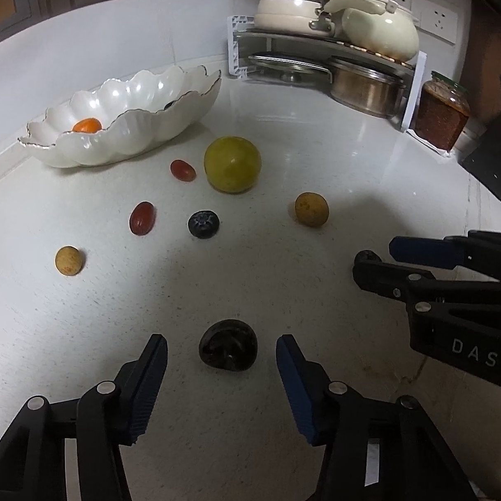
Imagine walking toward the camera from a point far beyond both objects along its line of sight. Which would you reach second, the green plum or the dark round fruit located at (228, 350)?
the dark round fruit
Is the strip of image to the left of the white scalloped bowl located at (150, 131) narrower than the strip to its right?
yes
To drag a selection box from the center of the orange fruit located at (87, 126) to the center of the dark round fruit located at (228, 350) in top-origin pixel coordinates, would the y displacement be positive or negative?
positive
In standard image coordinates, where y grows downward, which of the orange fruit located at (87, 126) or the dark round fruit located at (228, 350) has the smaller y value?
the orange fruit
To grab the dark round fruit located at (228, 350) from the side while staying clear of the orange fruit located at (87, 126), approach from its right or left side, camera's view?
right
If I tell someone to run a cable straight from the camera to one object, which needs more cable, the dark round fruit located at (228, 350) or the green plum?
the green plum
